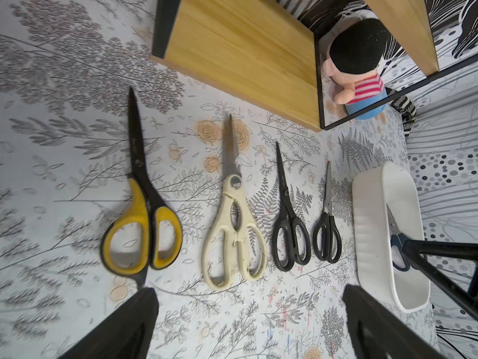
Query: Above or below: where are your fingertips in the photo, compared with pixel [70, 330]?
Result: above
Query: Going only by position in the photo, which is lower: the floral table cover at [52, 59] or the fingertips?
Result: the fingertips
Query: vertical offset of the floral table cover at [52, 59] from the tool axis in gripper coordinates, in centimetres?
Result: up: 9.7
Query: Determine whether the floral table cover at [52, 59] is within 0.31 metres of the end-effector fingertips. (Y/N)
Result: Y
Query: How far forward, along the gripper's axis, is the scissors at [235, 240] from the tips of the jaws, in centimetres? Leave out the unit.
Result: 11.5
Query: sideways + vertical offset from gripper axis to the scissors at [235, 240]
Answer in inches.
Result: left: 0.5; down: 2.9
